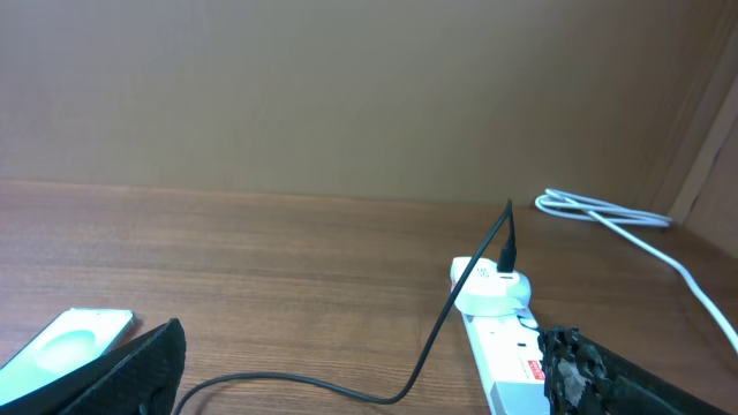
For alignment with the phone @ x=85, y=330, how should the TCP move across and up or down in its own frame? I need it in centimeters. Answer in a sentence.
The in-plane displacement from the gripper axis to the phone @ x=85, y=330 amounts to 24 centimeters to the left and 16 centimeters down.
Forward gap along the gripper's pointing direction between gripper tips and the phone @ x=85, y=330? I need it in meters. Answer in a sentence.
The fingertips would come level with the phone @ x=85, y=330 after a forward move of 0.18 meters.
